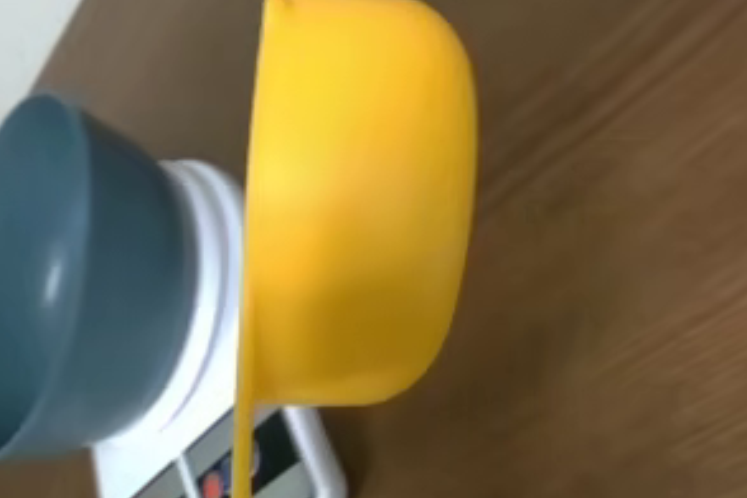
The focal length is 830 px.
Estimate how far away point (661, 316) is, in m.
0.236
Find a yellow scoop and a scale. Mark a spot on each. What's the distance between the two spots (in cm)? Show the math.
Yellow scoop: pixel (362, 151), depth ≈ 10.3 cm
Scale: pixel (166, 471), depth ≈ 39.0 cm
Gap in the image plane ≈ 9.7 cm
Depth gap = 39.0 - 10.3 = 28.7 cm
Distance = √(gap in the image plane² + depth gap²) = √(9.7² + 28.7²) = 30.3 cm
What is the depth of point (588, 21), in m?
0.271
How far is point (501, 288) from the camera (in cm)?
28.2
